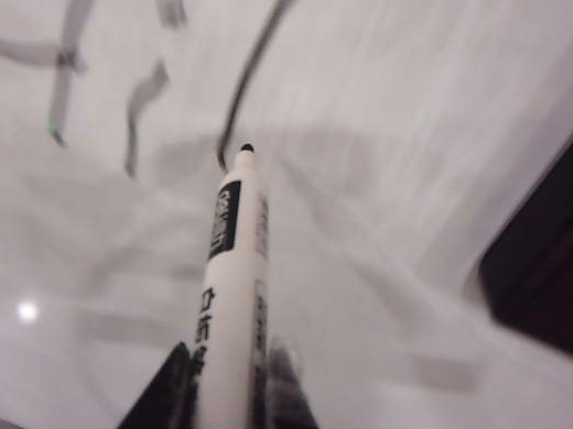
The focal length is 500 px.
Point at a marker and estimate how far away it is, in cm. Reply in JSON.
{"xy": [227, 388], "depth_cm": 8.7}
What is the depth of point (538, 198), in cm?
16.9
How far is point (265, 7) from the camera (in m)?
0.163
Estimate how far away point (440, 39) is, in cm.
15.6
